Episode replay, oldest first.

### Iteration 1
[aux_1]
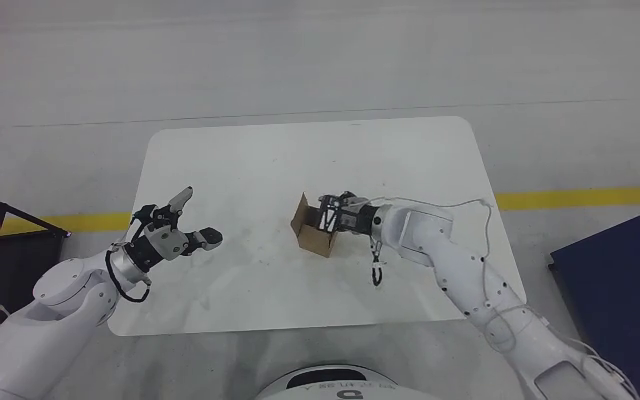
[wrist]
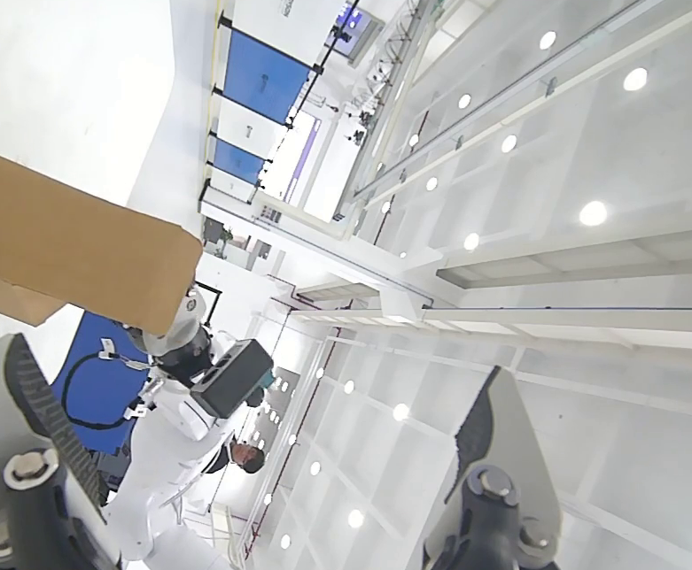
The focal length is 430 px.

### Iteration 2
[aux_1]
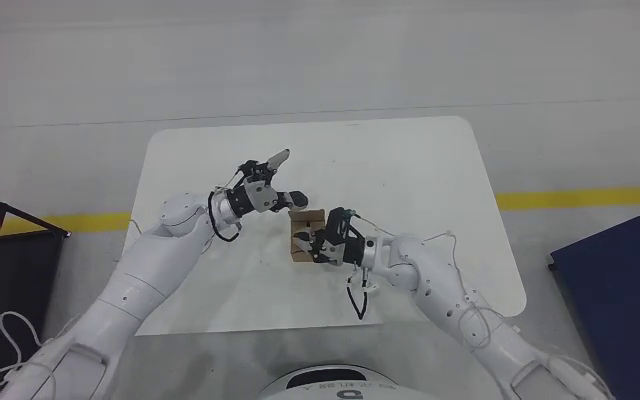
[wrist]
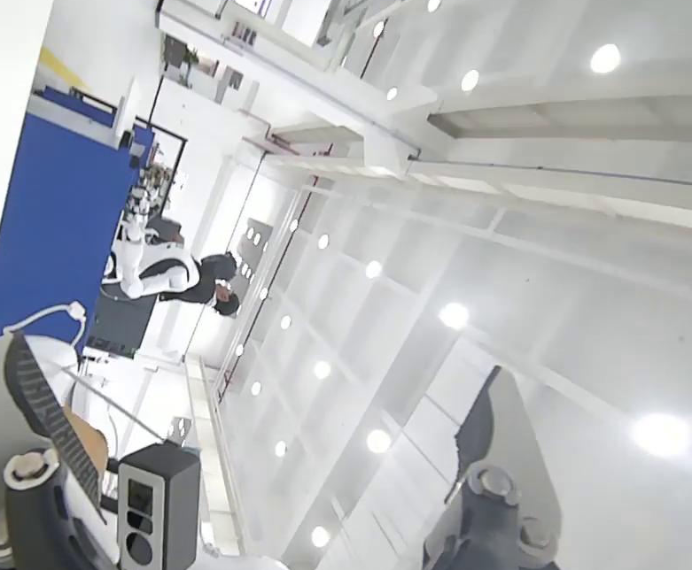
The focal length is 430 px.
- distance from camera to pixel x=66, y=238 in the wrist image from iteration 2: 97.1cm.
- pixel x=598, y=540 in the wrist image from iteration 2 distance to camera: 666.3cm.
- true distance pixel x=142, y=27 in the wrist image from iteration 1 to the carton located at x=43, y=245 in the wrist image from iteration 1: 40.1cm.
